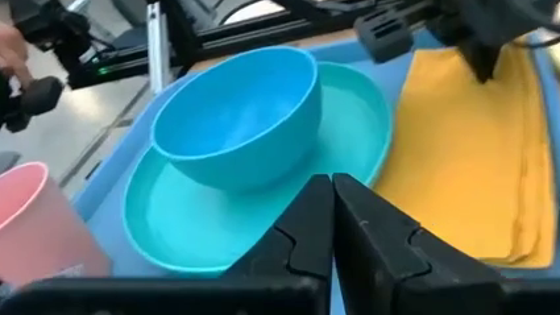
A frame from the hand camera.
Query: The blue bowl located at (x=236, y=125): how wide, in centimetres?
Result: 12.4 centimetres
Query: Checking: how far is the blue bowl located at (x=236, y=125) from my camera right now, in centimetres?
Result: 40.8 centimetres
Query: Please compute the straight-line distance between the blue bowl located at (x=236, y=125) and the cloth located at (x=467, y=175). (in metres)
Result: 0.209 metres
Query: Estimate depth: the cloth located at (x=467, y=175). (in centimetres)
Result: 29.6 centimetres
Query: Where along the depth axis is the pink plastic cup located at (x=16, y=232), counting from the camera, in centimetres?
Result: 28.8 centimetres
